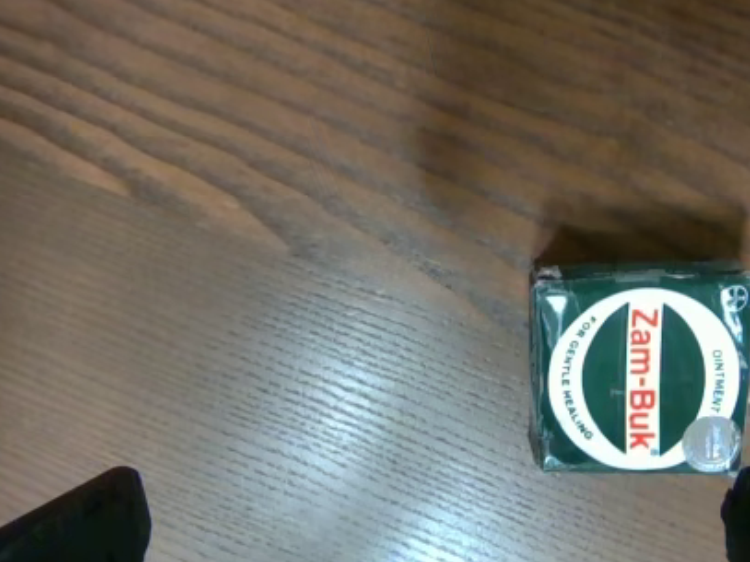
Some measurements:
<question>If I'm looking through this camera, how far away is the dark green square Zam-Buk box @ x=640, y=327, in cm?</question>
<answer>That's 17.2 centimeters.</answer>
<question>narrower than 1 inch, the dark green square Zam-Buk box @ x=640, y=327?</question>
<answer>no</answer>
